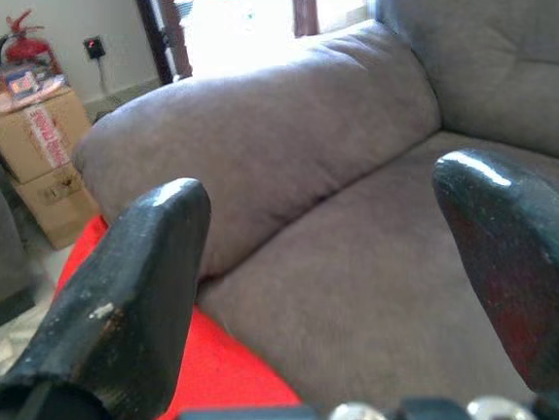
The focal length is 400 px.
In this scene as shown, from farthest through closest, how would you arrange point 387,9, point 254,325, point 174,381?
point 387,9
point 254,325
point 174,381

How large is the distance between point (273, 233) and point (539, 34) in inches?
18.24

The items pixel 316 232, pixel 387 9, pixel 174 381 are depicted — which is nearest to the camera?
pixel 174 381

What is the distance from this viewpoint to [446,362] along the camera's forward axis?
13.24 inches

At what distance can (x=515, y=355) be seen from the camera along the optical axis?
7.5 cm

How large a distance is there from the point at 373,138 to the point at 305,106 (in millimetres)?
117

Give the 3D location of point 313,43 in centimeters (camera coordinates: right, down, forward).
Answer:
(5.8, -29.1, 67.4)

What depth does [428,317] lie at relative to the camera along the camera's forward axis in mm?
367

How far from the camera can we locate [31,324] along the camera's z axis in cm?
98.6

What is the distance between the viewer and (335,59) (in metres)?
0.613

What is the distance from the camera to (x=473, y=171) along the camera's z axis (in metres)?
0.084

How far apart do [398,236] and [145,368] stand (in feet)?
1.357

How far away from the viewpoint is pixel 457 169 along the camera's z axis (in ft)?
0.296

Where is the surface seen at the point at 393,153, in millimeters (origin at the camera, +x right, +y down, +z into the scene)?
(176, -88, 598)

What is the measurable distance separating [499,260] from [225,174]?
0.397m

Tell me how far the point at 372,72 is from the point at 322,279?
36.2 centimetres

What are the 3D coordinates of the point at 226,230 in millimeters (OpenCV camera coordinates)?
(-60, 22, 447)

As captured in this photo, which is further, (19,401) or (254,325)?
(254,325)

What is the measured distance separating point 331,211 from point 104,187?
27.5cm

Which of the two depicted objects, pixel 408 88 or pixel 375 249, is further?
pixel 408 88

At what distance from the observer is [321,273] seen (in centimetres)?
43.2

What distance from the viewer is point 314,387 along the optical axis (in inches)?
14.08

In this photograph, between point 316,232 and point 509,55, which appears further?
point 509,55
